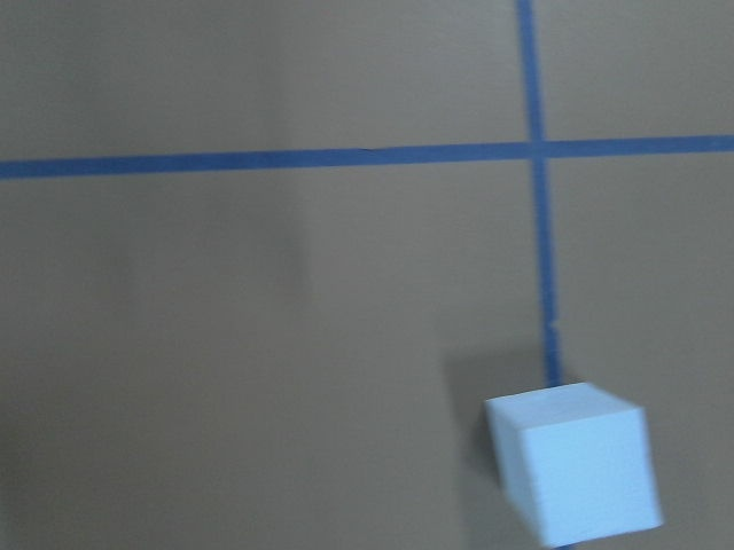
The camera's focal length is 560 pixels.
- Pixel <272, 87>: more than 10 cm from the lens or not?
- Yes.
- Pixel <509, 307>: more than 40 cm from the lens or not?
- No.
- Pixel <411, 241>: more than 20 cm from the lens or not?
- Yes.
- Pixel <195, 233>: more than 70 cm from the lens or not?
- No.
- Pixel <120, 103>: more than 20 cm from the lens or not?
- Yes.
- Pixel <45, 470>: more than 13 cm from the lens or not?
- Yes.
